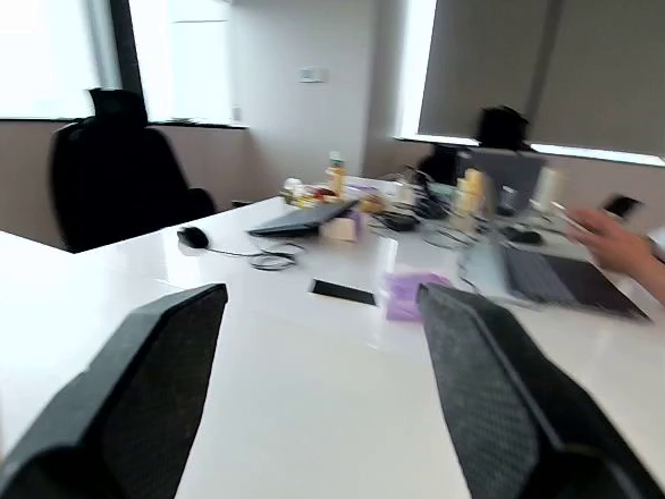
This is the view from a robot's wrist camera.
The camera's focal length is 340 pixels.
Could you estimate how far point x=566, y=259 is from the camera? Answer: Looks like 916 mm.
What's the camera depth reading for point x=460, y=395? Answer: It's 75 mm away.
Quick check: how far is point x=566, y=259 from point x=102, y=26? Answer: roughly 2158 mm
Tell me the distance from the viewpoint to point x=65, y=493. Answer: I'd say 49 mm.
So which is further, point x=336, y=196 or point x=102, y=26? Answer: I'd go with point x=102, y=26.
